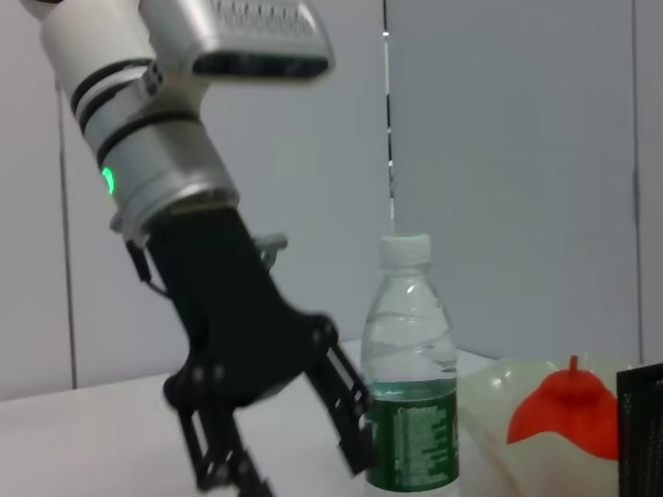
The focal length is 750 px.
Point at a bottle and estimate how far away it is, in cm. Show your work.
Location: (409, 359)
Opposite edges: (362, 367), (455, 365)
Apparent size = √((455 - 362)² + (367 - 365)²) = 93 px
True size ≈ 5.7 cm
Distance = focal length · true size / apparent size = 750 · 5.7 / 93 = 46.0 cm
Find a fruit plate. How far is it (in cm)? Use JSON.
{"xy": [543, 465], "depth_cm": 45.2}
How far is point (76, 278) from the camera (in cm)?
81.0
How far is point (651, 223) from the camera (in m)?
0.660
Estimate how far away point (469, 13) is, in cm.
83.8
